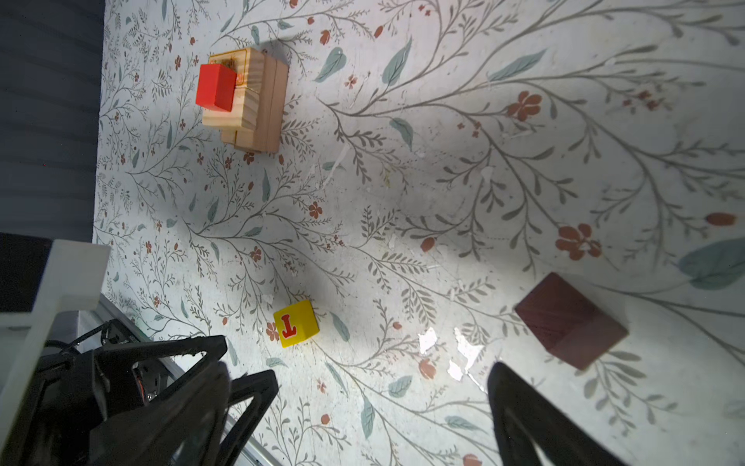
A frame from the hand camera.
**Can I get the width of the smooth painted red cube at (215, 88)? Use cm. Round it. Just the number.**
3

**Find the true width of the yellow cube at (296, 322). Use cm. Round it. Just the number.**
3

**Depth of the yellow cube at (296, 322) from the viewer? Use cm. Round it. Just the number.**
21

